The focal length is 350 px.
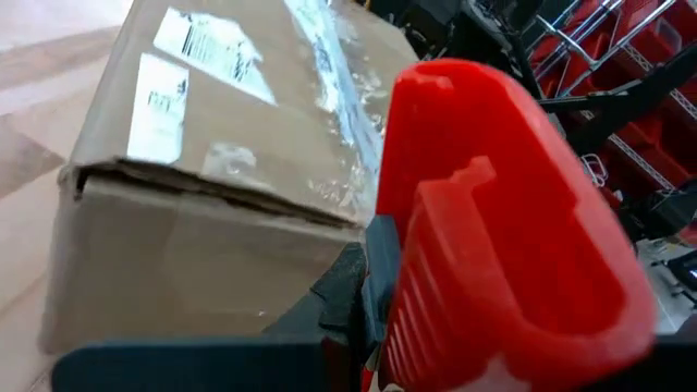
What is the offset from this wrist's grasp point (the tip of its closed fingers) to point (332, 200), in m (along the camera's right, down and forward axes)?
(-0.018, -0.018, 0.033)

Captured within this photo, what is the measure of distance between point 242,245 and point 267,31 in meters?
0.145

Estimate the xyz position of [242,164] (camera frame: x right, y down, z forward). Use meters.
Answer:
(-0.038, -0.012, 0.123)

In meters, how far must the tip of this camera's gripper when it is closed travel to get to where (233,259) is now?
0.056

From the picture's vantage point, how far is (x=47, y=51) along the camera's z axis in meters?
0.267

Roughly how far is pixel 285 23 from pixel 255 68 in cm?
7.7

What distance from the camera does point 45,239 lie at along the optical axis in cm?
19.0

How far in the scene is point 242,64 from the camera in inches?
6.68

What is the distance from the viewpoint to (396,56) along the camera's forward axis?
0.335 meters

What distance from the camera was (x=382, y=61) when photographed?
30.7 cm

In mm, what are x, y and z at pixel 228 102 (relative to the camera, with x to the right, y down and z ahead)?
(-50, -39, 143)

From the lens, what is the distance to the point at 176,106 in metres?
0.122

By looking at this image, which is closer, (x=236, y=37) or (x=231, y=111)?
(x=231, y=111)

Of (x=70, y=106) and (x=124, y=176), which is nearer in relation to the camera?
(x=124, y=176)

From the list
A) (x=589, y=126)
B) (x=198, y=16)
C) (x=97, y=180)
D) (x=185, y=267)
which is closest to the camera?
(x=97, y=180)

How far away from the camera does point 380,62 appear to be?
0.990ft

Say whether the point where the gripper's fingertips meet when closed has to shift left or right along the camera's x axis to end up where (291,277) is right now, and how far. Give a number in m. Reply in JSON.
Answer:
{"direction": "left", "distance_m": 0.035}

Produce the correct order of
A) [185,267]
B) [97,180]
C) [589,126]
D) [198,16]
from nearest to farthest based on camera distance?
[97,180], [185,267], [198,16], [589,126]

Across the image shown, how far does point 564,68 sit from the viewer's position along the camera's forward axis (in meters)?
2.137

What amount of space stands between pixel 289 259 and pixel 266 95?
0.080m

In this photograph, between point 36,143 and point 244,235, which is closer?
point 244,235

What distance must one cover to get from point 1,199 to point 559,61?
2693 mm

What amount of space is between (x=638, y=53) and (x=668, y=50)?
14.6cm

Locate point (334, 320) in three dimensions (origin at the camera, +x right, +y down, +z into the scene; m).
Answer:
(-0.003, 0.021, 0.062)

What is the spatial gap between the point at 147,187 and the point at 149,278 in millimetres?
32

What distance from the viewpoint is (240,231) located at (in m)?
0.120

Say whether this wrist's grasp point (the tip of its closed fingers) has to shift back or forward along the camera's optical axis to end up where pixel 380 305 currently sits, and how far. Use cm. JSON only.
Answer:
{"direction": "back", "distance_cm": 3.9}
